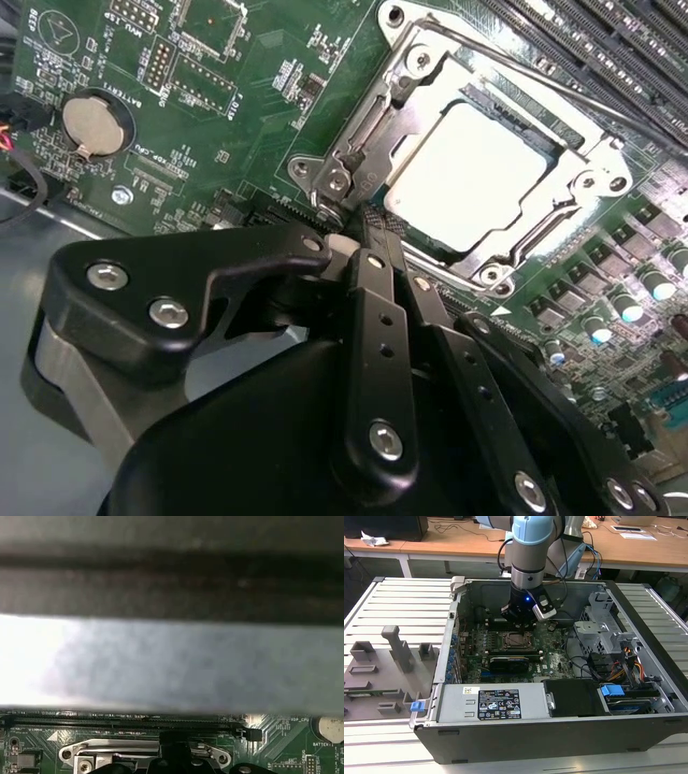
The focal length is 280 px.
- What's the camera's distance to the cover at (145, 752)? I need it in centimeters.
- 16.3 cm
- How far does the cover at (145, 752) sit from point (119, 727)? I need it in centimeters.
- 2.2 cm
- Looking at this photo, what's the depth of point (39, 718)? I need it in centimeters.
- 16.0 cm
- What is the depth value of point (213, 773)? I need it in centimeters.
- 10.6 cm
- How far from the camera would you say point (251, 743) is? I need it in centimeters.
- 17.1 cm
